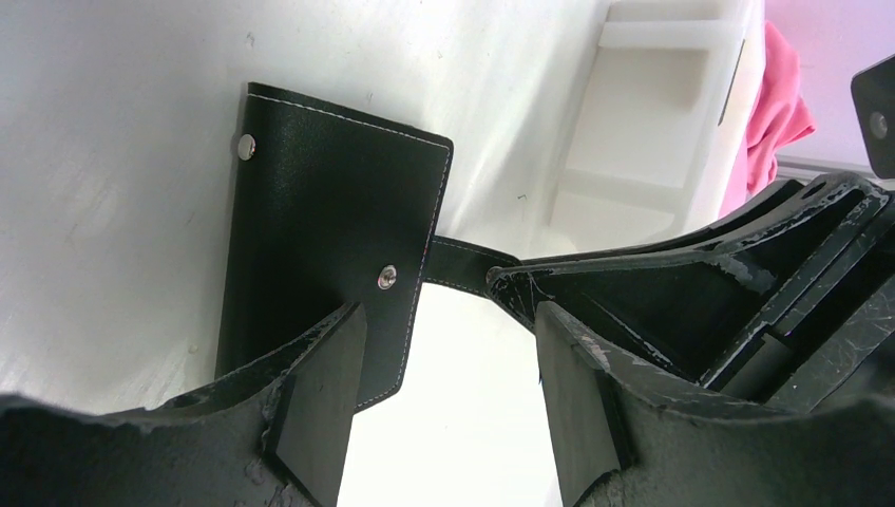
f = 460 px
- How far apart sideways are the gripper tips and the closed card holder near (x=327, y=222), and in what direction?
- Left: 3.5 cm.
- By how much should the gripper move forward to bring its tips level with the closed card holder near (x=327, y=222)?
- Roughly 1.2 cm.
